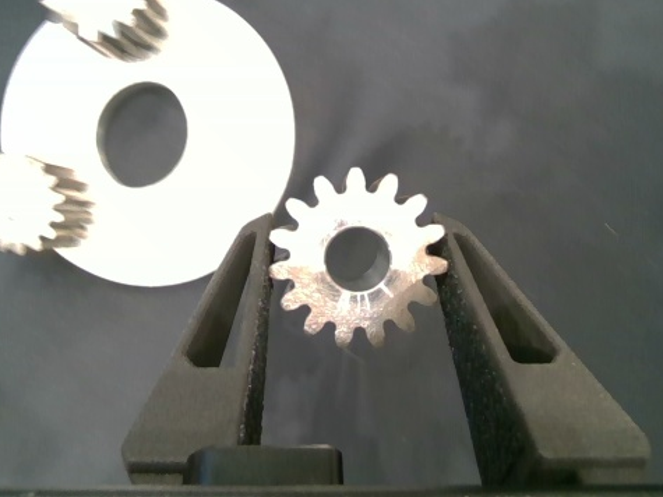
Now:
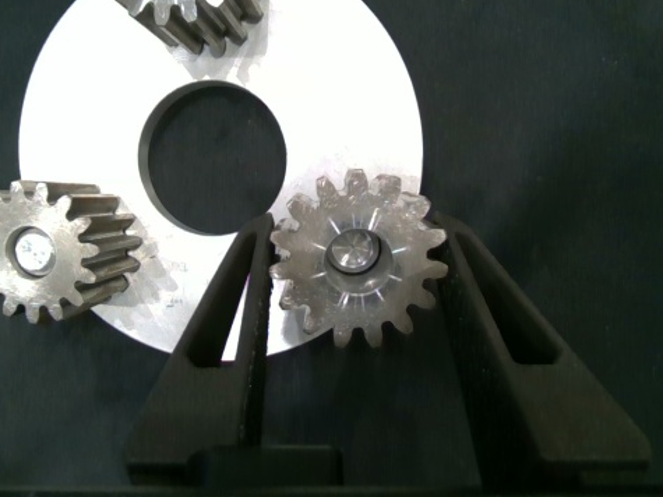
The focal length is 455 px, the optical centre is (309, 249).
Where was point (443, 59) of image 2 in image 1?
[300, 52]
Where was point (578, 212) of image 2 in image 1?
[408, 150]
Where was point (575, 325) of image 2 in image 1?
hidden
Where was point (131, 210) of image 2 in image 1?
[89, 177]
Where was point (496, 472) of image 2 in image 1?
on the gripper
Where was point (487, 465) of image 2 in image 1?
on the gripper
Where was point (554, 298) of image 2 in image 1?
hidden
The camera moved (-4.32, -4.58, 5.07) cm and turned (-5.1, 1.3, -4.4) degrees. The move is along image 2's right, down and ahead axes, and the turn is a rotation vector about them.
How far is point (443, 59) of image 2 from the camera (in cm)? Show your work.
In image 1: (300, 52)
Lens distortion: small
With the camera's turn undone = (300, 52) rotated by (5.1, -1.3, 4.4) degrees = (306, 1)
Shift in x = 306 - 443 = -137 px
Pixels from centre = 306 - 309 = -3 px
Depth = (focal length * move right - pixels from centre * move ahead) / shift = (455 * (-4.32) - (-3) * 5.07) / (-137) = (-1965.6 - (-15.21)) / (-137) = -1950.39 / (-137) = 14.2 cm
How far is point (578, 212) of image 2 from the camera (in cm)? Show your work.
In image 1: (408, 150)
Lens distortion: small
With the camera's turn undone = (408, 150) rotated by (5.1, -1.3, 4.4) degrees = (408, 115)
Shift in x = 408 - 578 = -170 px
Pixels from centre = 408 - 309 = 99 px
Depth = (focal length * move right - pixels from centre * move ahead) / shift = (455 * (-4.32) - 99 * 5.07) / (-170) = (-1965.6 - 501.93) / (-170) = -2467.53 / (-170) = 14.5 cm
